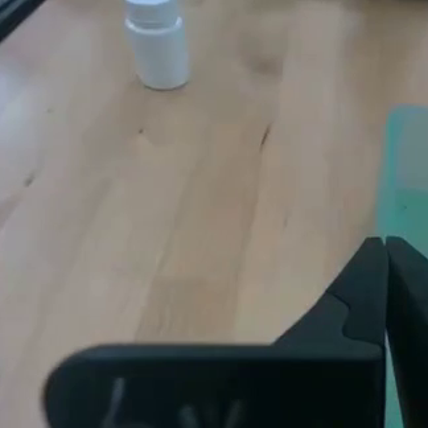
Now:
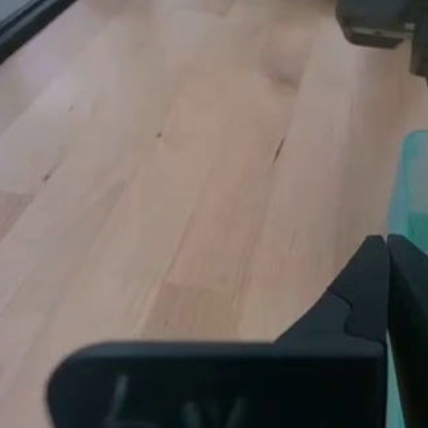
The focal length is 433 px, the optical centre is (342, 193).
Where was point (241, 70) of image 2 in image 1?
[220, 59]
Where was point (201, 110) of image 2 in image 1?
[182, 102]
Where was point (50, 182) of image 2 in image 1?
[33, 186]
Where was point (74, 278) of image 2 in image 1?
[64, 280]
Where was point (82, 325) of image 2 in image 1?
[76, 327]
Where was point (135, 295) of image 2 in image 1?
[128, 292]
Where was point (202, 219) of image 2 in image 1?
[191, 212]
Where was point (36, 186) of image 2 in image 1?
[18, 192]
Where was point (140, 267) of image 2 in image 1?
[131, 264]
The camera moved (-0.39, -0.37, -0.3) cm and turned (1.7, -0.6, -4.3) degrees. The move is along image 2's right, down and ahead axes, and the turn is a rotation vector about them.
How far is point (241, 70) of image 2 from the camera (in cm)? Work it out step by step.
Match in image 1: (220, 59)
Lens distortion: small
Corrected for the turn = (220, 59) rotated by (-1.7, 0.6, 4.3) degrees = (236, 65)
Disparity in x = 236 - 241 = -5 px, too small to triangulate
Depth: about 38.6 cm
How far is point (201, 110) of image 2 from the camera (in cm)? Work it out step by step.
Match in image 1: (182, 102)
Lens distortion: small
Corrected for the turn = (182, 102) rotated by (-1.7, 0.6, 4.3) degrees = (195, 104)
Disparity in x = 195 - 201 = -6 px, too small to triangulate
Depth: about 34.1 cm
